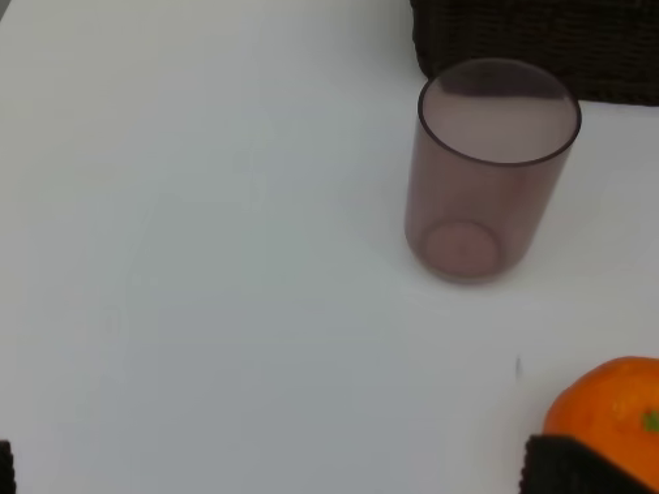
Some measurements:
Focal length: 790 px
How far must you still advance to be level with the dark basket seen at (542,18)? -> 30.4 cm.
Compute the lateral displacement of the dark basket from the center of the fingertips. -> Should be 14.2 cm to the right.
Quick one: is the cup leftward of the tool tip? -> no
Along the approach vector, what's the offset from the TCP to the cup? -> Around 19.7 cm forward.
